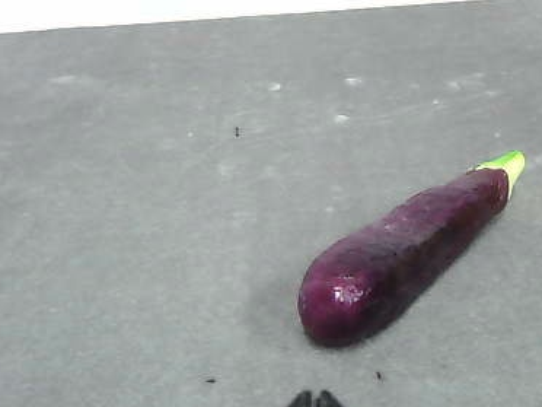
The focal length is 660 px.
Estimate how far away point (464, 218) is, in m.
0.330
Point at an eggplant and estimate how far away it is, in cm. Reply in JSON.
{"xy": [366, 279], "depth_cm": 27.3}
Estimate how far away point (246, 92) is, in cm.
53.2
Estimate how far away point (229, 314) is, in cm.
31.9
